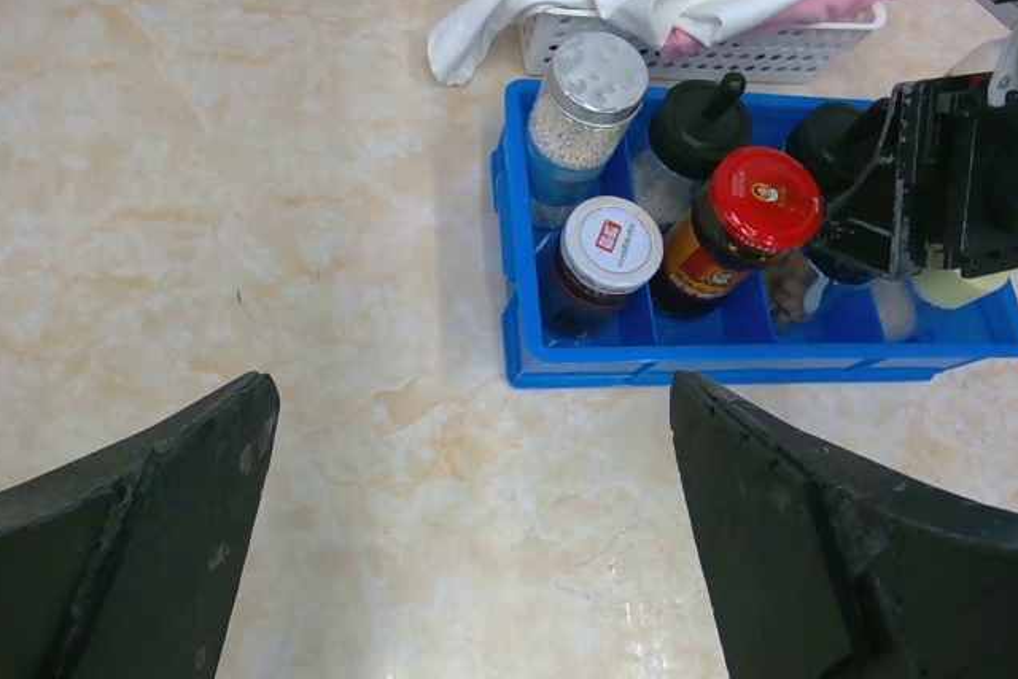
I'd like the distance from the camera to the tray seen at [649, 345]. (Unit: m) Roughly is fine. 0.45
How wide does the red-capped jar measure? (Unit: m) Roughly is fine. 0.06
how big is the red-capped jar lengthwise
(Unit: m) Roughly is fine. 0.12
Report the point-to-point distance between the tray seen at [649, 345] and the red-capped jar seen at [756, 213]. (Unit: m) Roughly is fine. 0.11
